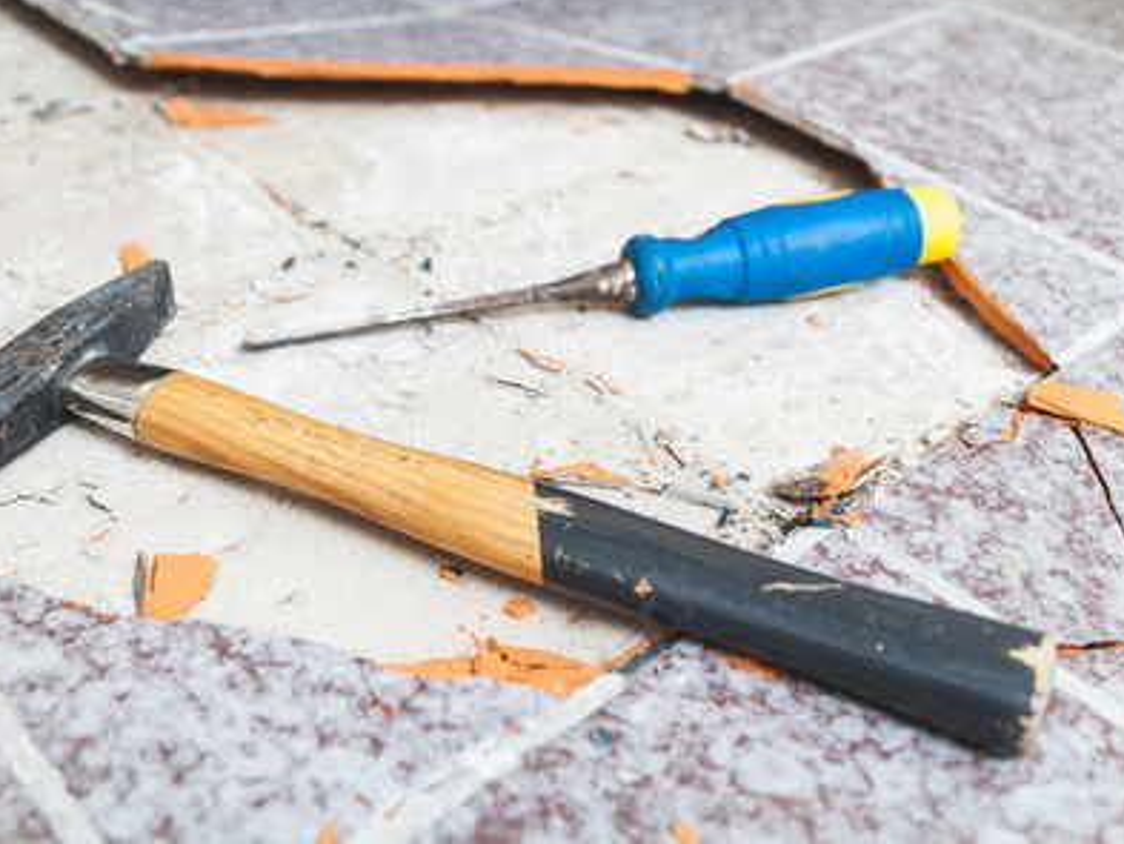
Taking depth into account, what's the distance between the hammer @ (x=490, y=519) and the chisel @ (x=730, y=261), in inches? Around 5.1 in.
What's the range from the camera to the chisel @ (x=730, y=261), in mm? Around 408 mm.
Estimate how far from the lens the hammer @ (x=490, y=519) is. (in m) Around 0.326 m.
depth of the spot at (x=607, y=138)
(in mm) Around 528 mm.
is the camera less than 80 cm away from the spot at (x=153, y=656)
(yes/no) Yes.
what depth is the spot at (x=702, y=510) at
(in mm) Around 361 mm.
